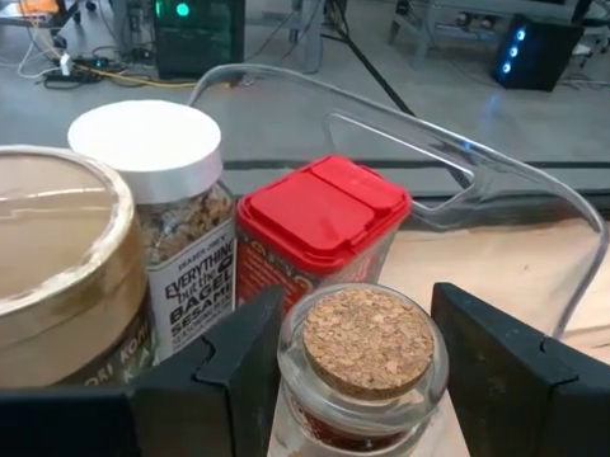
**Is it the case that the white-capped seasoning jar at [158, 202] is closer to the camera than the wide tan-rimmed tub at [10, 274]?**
No.

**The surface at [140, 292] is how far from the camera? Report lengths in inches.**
4.5 inches.

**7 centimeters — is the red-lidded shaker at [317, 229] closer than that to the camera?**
No.

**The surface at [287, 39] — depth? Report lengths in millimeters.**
3226 millimeters.

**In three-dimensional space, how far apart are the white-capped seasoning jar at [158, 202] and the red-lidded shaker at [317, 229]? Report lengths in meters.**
0.057 meters.

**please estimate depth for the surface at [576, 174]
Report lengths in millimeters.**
2371 millimeters.

